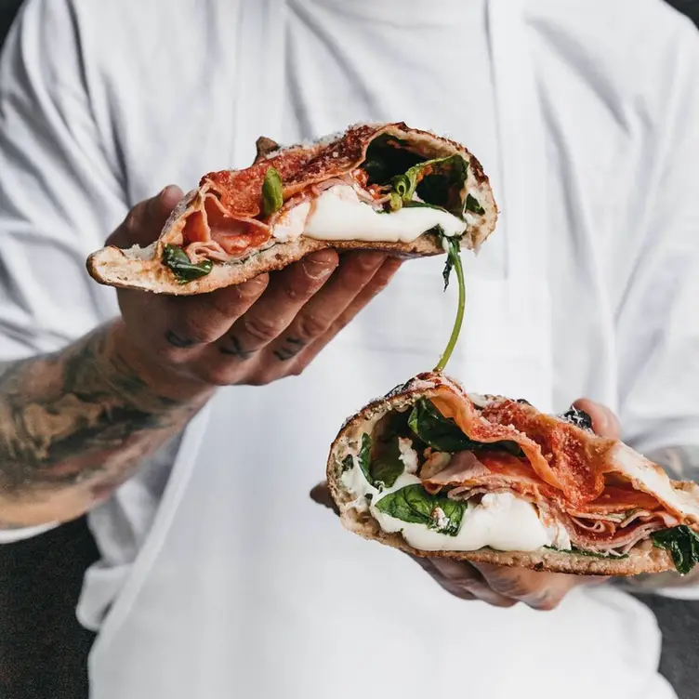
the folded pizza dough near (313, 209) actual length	19 cm
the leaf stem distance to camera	65 cm
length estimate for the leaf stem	7 cm
